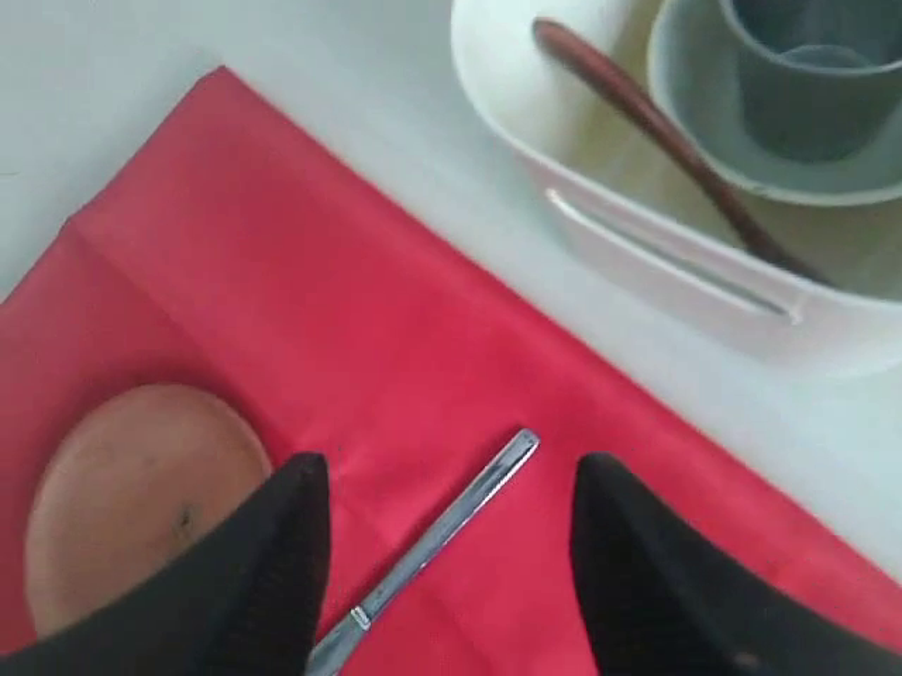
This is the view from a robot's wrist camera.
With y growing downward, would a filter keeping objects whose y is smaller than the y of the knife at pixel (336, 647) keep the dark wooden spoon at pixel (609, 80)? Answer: Yes.
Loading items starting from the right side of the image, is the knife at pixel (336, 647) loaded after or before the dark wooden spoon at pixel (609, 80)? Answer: After.
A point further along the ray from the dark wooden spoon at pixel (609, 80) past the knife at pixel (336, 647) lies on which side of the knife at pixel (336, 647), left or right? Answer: Left.
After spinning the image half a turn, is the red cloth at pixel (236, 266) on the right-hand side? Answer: Yes.
